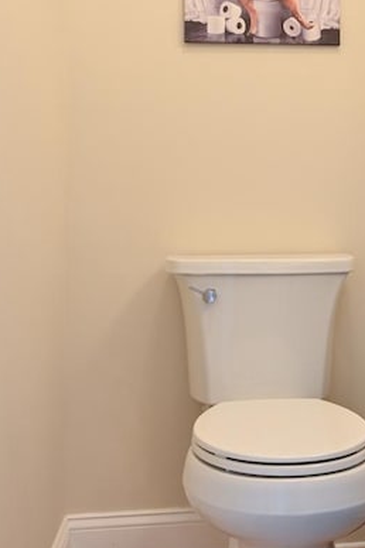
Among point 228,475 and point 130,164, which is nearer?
point 228,475

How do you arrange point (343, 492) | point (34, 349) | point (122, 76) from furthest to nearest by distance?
point (122, 76) → point (34, 349) → point (343, 492)

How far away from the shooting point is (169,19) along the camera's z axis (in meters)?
2.07

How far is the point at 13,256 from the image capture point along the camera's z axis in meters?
1.49

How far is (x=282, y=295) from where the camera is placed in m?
1.92

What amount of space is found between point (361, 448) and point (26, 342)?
68 centimetres

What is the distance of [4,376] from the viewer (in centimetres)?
144

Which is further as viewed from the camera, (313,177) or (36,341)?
(313,177)

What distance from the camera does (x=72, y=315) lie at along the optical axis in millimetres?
2133

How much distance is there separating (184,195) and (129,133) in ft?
0.73

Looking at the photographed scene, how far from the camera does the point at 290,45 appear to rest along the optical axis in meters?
2.06

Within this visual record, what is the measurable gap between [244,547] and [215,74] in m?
1.18

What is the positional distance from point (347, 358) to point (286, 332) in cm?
30

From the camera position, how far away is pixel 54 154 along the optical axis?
1935 mm

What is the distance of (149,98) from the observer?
6.83 ft

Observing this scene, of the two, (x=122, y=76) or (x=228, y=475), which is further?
(x=122, y=76)

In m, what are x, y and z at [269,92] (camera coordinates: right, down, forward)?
(0.24, -0.49, 2.08)

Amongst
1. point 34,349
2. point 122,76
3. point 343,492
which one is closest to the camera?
point 343,492

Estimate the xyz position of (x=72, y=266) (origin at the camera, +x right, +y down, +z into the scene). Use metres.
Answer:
(-0.28, -0.03, 2.12)

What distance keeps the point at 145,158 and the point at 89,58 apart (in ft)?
1.00

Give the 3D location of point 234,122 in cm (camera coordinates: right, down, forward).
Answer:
(14, -41, 208)

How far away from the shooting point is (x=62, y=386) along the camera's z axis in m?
2.12

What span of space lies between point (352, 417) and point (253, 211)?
0.68 metres
